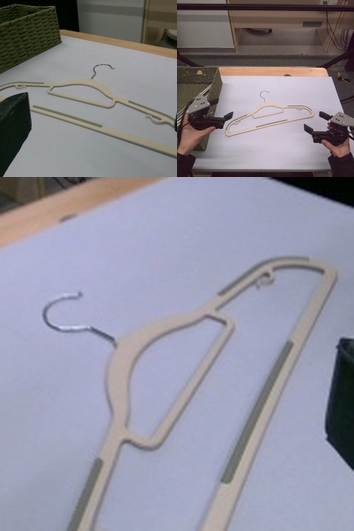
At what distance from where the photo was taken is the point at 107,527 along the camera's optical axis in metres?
0.253

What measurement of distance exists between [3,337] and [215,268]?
0.727 feet

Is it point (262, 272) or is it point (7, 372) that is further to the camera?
point (262, 272)

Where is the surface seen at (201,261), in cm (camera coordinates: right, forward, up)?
(2.3, 46.1, 9.4)

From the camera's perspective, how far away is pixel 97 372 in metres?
0.335

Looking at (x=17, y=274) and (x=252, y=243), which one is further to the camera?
(x=252, y=243)

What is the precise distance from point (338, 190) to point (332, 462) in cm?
88.4

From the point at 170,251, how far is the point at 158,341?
141 mm

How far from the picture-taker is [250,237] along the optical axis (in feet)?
1.663

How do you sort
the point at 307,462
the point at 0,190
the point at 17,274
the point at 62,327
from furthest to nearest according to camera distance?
1. the point at 0,190
2. the point at 17,274
3. the point at 62,327
4. the point at 307,462

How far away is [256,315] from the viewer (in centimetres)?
40.9

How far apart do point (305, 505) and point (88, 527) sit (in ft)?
0.421

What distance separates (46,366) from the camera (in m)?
0.333

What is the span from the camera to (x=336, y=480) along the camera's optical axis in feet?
0.980

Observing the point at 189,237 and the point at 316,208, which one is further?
the point at 316,208

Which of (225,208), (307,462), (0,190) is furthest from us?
(0,190)

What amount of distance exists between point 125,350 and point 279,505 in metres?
0.154

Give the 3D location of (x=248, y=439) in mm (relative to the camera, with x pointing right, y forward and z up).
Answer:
(45, 309, -56)

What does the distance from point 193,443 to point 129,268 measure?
0.208 m

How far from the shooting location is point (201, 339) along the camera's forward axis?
376 millimetres

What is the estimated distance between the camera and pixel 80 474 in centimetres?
27.3

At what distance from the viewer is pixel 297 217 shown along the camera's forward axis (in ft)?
1.820

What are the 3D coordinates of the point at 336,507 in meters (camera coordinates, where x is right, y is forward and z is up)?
(0.091, 0.285, -0.090)
